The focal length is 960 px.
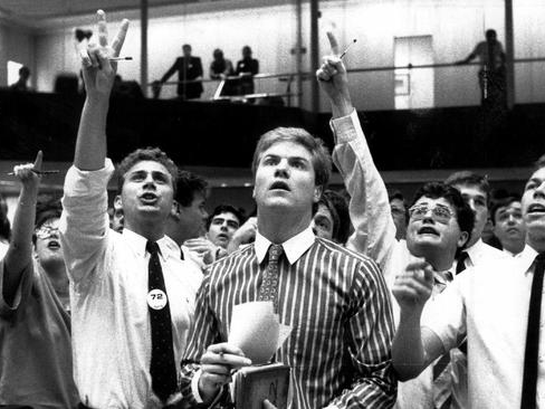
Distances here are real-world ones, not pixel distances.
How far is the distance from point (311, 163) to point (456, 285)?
2.47 feet

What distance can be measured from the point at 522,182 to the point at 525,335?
534 centimetres

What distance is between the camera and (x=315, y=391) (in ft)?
8.34

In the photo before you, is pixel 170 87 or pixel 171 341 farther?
pixel 170 87

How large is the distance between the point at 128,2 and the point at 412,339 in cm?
968

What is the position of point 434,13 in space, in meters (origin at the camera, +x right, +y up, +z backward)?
(1.86, 2.18, -11.05)

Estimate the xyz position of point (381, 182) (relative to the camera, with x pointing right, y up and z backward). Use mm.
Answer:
(390, 78, -3447)

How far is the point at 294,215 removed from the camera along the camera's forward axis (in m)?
2.68

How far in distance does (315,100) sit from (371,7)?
4.19ft

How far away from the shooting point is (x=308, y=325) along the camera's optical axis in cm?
256

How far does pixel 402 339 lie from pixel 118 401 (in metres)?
1.12

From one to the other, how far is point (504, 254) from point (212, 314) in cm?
231

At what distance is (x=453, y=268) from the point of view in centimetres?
433

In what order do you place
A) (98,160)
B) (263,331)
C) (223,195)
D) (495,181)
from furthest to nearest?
(223,195)
(495,181)
(98,160)
(263,331)

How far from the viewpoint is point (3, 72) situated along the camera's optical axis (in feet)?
36.8

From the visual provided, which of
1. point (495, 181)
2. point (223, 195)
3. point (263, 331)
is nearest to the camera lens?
point (263, 331)

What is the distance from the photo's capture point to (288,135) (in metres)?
2.79

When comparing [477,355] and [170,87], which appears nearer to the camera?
[477,355]

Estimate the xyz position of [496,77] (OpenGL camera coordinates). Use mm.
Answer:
(2378, 1347, -10252)

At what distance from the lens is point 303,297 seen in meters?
2.59

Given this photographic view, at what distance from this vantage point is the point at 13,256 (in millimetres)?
3465

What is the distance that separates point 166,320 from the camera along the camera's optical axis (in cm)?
334
